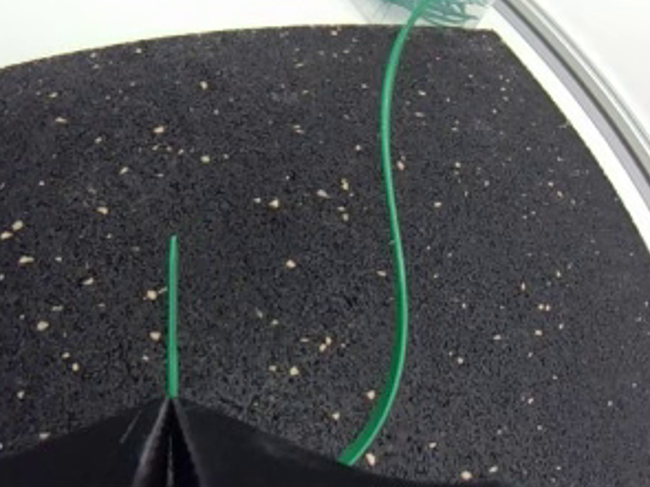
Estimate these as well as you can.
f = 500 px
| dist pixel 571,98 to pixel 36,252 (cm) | 56.3 |
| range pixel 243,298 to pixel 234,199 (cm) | 6.2 |
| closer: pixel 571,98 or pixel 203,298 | pixel 203,298 |
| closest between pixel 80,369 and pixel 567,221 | pixel 80,369 |
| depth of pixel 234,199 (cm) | 28.3 |
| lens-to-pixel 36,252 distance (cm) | 22.8 |
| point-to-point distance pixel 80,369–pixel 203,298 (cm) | 7.1 |
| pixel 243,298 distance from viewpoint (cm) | 25.3 |
